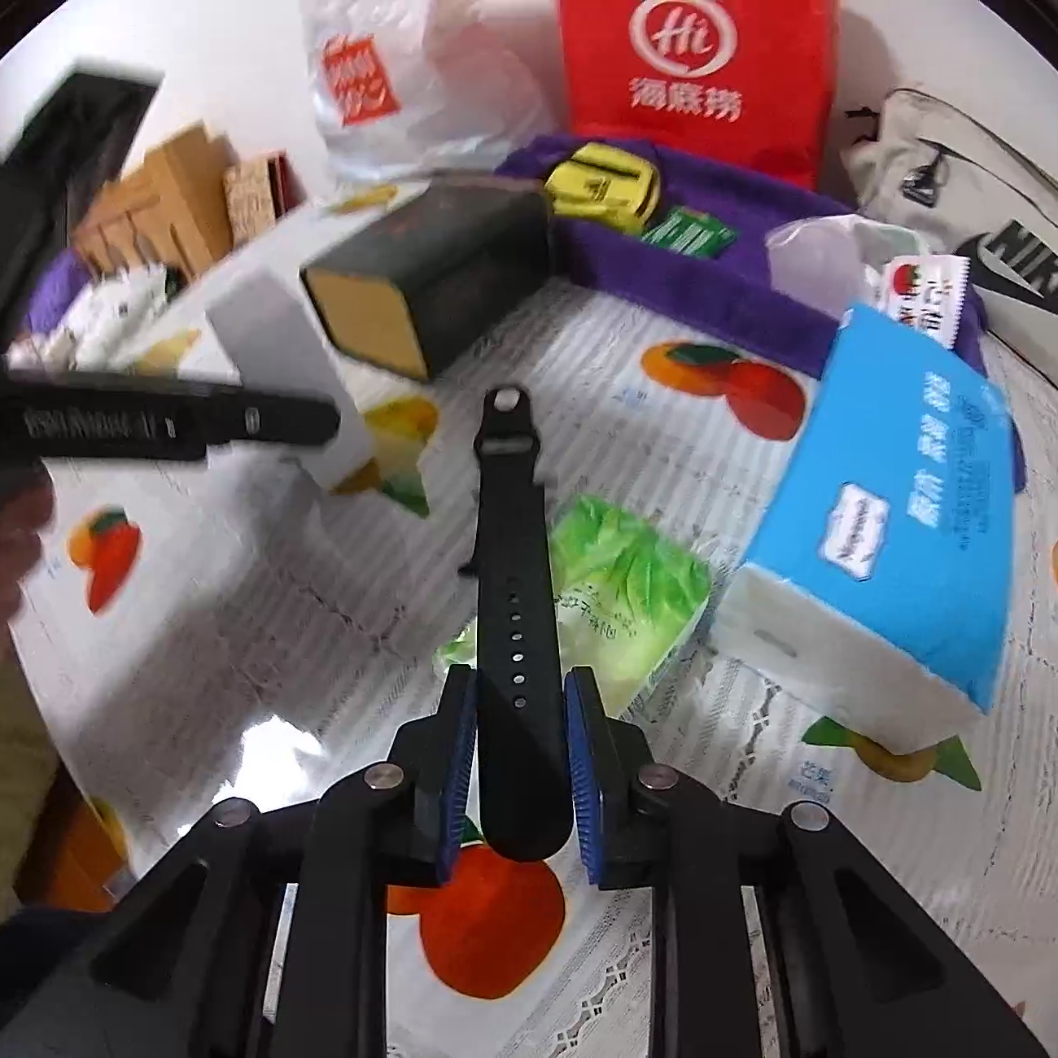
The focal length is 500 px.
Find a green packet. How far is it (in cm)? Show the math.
Position in the image: (630, 592)
Endpoints: (551, 567), (678, 652)
Span in the image = sqrt((678 - 551)^2 + (652 - 567)^2) = 153 px
Physical span: about 4.5 cm
Depth = focal length * physical span / span in the image = 500 * 4.5 / 153 = 14.7 cm
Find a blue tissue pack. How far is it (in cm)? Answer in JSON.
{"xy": [869, 585], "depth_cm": 10.2}
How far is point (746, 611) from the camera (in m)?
0.126
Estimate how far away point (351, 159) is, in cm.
39.0
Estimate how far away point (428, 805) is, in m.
0.071
